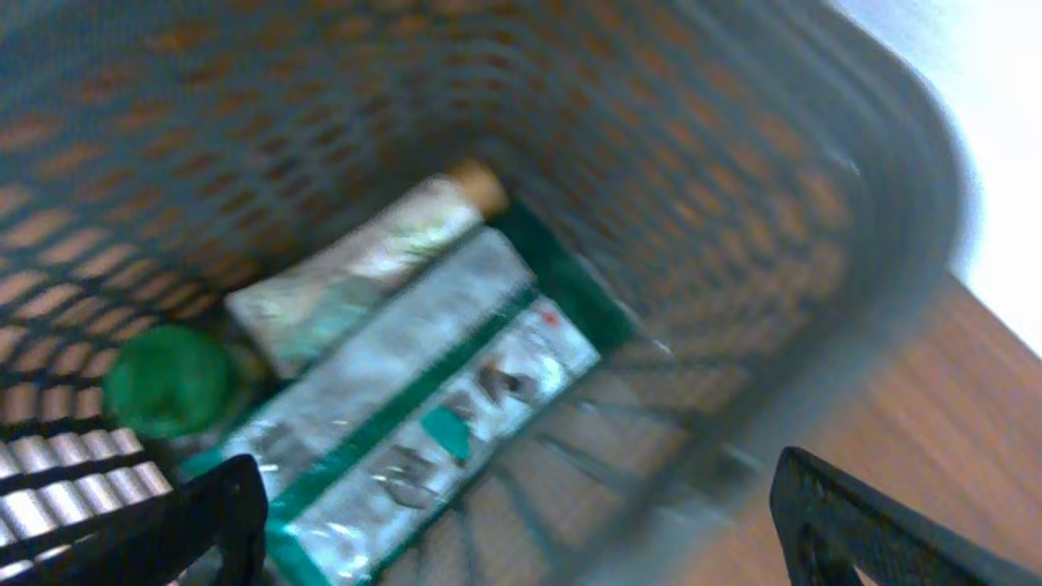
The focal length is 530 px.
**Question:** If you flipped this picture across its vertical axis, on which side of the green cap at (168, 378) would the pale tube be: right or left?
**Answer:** Left

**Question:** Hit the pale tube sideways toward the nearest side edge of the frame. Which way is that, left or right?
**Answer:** Left

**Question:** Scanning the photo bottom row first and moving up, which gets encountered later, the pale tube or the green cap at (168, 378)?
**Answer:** The pale tube

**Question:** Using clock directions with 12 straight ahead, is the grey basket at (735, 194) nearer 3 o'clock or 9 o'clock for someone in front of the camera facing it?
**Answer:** 9 o'clock

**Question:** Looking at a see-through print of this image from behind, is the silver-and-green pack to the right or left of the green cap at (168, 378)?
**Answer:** Left

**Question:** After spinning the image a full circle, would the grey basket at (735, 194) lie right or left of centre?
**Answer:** Right

